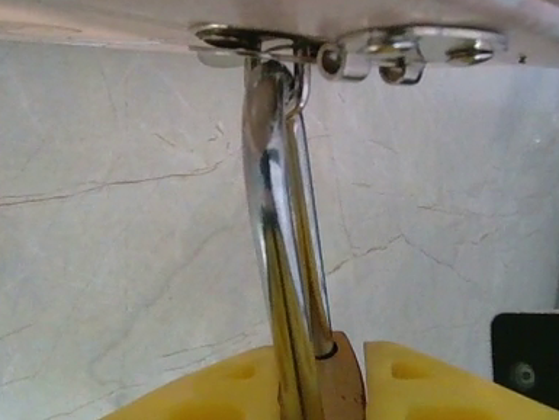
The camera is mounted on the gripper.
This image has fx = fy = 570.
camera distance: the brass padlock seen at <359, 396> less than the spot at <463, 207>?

yes

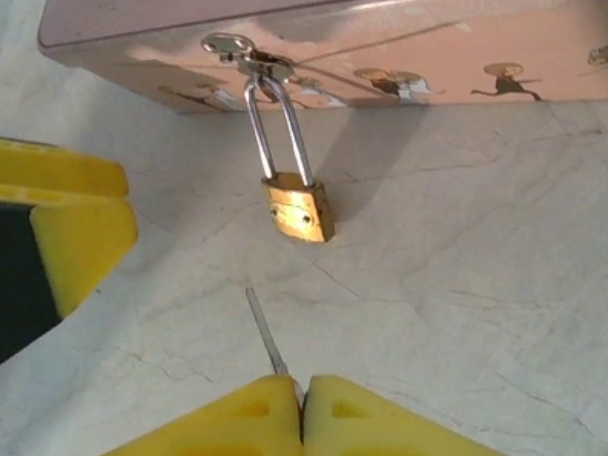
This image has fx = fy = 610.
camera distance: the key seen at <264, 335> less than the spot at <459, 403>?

no

